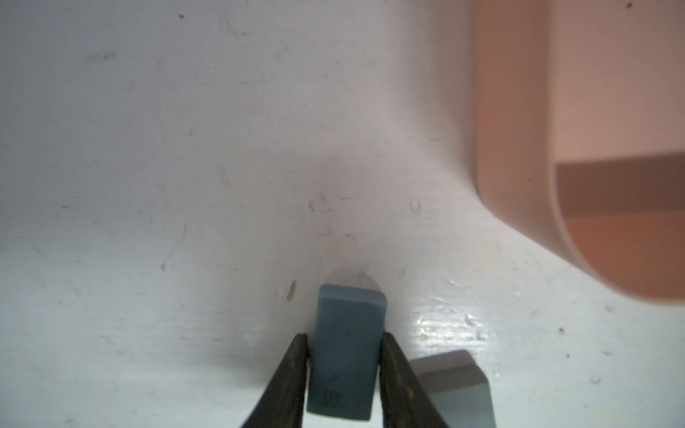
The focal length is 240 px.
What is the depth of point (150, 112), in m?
0.088
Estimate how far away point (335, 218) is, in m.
0.091
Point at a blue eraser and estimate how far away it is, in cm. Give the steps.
Location: (350, 309)
Endpoints: (311, 347), (379, 357)
Apparent size = √((379 - 311)² + (357 - 347)²) = 69 px
Real size ≈ 2.4 cm
Distance = focal length · real size / apparent size = 240 · 2.4 / 69 = 8.3 cm
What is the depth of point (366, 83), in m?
0.085
